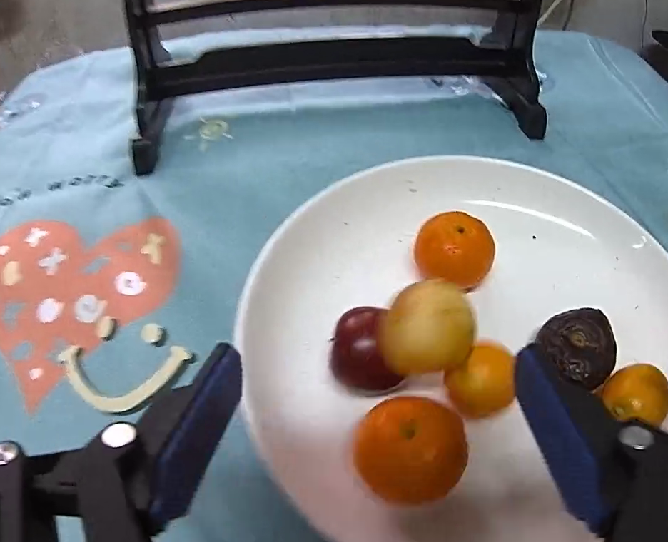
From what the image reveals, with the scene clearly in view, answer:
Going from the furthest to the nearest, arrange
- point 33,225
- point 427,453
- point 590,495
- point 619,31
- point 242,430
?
1. point 619,31
2. point 33,225
3. point 242,430
4. point 427,453
5. point 590,495

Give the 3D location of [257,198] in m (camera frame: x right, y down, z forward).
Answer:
(-0.052, -0.048, 0.292)

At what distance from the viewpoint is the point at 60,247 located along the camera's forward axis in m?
0.253

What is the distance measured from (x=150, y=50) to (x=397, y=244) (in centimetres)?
26.0

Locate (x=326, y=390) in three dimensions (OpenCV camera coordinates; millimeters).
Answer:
(-4, 57, 204)

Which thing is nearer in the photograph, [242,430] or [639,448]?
[639,448]

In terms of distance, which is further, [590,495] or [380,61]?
[380,61]

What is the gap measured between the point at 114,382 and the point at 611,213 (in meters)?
0.313

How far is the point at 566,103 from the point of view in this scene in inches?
15.24

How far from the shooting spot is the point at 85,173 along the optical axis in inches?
12.32

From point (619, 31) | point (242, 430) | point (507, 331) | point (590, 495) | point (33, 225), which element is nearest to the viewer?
point (590, 495)

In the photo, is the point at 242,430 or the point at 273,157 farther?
the point at 273,157

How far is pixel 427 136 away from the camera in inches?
13.66

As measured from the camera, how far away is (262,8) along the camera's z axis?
0.993 ft

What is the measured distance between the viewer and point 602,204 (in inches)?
9.70

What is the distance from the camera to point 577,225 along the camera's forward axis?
0.843ft

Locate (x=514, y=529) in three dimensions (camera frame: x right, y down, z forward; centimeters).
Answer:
(7.4, 11.5, 15.5)

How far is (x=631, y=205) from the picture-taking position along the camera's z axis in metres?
0.283

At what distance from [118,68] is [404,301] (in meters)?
0.467

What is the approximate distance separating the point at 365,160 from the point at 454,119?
11.0 cm

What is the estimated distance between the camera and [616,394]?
162 mm

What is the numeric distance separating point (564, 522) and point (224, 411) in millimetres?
159

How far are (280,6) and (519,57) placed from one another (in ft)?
0.727
